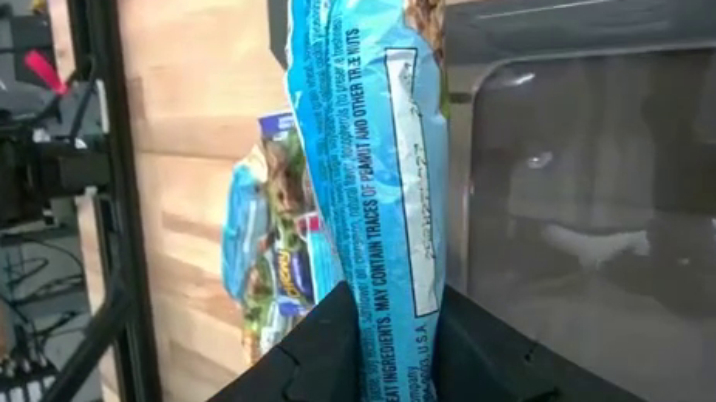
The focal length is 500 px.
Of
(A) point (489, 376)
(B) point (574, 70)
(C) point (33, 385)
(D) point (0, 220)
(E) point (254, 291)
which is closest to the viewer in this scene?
(A) point (489, 376)

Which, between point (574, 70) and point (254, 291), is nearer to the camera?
point (574, 70)

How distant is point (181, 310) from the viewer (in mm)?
480

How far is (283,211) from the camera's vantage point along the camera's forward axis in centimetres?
31.4

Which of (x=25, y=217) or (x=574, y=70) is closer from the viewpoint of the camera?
(x=574, y=70)

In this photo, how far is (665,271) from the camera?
19.4cm

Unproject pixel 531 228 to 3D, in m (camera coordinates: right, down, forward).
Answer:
(0.078, 0.012, 0.228)

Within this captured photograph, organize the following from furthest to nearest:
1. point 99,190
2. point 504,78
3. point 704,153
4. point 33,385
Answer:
point 33,385
point 99,190
point 504,78
point 704,153

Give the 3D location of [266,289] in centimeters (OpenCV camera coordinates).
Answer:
(-6.3, 6.2, 34.6)

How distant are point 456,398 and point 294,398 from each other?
35 millimetres

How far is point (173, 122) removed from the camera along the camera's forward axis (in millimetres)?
437

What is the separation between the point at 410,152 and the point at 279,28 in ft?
0.88

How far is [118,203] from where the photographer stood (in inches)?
19.41

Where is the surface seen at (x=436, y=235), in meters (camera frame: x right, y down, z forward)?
(0.014, 0.006, 0.088)

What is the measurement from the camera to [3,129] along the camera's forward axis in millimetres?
425

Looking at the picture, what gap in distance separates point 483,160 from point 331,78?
166 millimetres

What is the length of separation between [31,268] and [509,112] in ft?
7.07

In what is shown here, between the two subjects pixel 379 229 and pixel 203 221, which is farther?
pixel 203 221

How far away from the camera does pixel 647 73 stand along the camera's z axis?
7.46 inches

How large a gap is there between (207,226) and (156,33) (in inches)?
6.78

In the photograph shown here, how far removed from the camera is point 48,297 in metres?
1.42

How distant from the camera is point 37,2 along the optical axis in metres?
2.97

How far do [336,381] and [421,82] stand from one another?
0.163 feet
